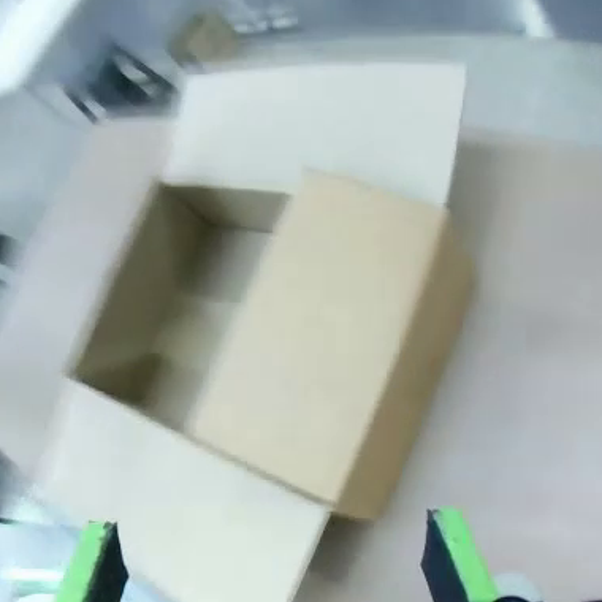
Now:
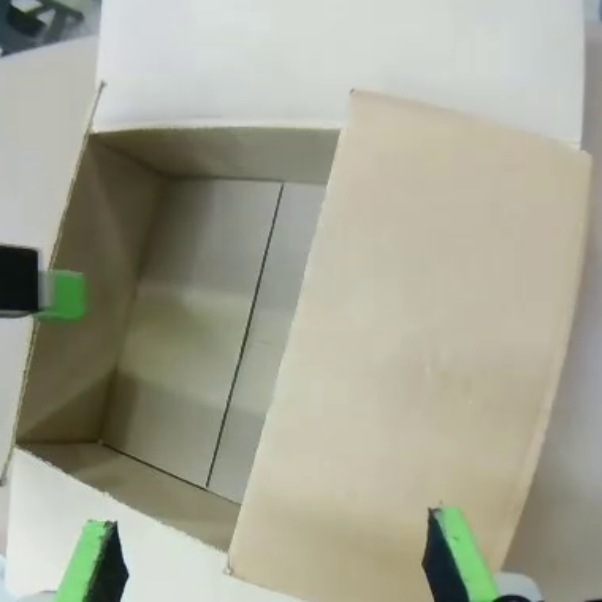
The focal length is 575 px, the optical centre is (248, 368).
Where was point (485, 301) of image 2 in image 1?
[357, 291]
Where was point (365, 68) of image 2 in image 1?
[324, 158]
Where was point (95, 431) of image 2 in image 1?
[128, 393]
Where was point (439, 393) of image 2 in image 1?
[322, 340]
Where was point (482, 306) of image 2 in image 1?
[354, 293]
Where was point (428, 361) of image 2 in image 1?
[318, 321]
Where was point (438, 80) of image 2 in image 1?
[363, 167]
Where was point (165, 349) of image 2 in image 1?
[187, 339]
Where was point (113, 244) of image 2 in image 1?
[164, 262]
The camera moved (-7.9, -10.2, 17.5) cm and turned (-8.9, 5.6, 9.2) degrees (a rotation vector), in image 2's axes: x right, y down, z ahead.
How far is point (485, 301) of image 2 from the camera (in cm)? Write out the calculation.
In image 1: (357, 291)
Lens distortion: too large to triangulate
Depth by eye ≈ 23.7 cm
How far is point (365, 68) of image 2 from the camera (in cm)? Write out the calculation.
In image 1: (324, 158)
Lens distortion: too large to triangulate
Depth by eye ≈ 28.3 cm
